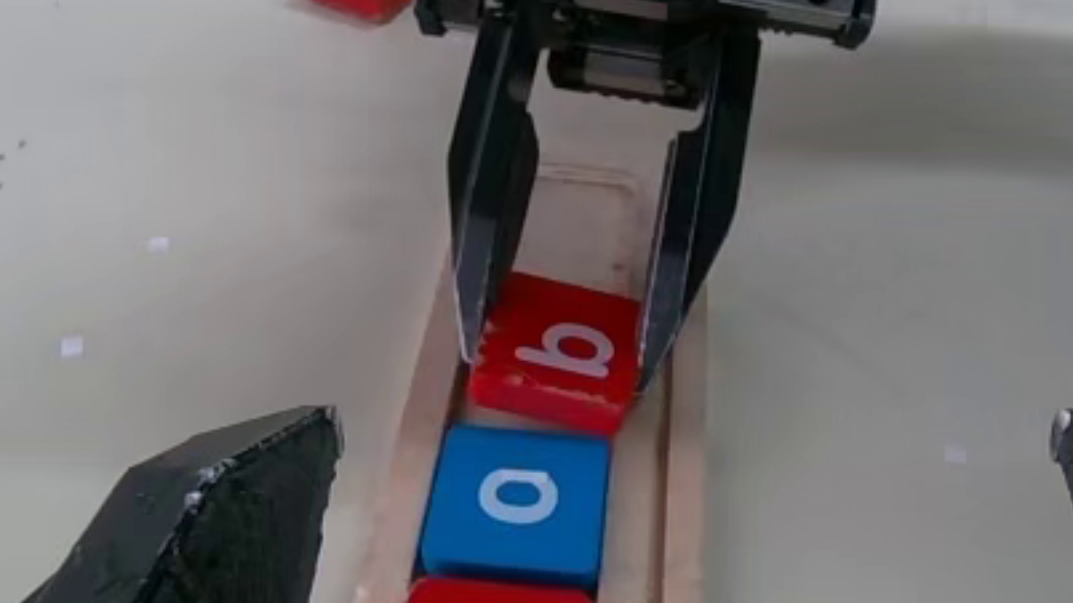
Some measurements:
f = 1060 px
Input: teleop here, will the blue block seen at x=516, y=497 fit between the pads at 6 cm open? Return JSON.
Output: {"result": true}
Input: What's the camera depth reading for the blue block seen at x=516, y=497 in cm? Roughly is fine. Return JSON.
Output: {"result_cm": 19}
